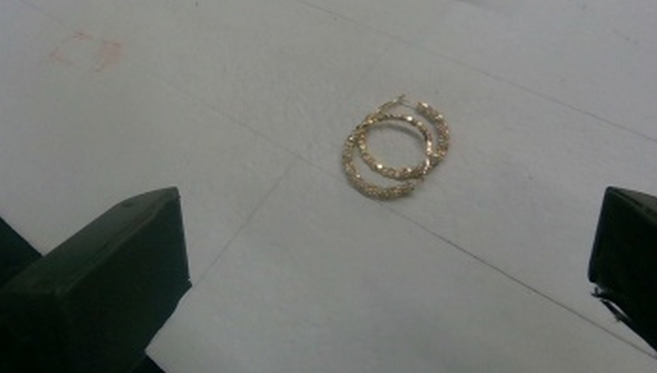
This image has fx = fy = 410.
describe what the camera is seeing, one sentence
Two gold-coloured, textured hoops that look like earrings lie overlapping on a white surface, with dark gripper jaws at the left and right edges.
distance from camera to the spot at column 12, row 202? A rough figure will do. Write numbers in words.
Two hundred twenty-three millimetres
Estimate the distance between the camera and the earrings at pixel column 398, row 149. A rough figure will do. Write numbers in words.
Two hundred millimetres
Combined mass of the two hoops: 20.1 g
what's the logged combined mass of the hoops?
The combined mass of the two hoops is logged as 20.1 g.
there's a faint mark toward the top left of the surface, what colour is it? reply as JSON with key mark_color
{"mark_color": "red"}
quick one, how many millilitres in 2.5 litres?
2.5 litres is 2500 millilitres.
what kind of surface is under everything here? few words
Flat white surface with thin lines
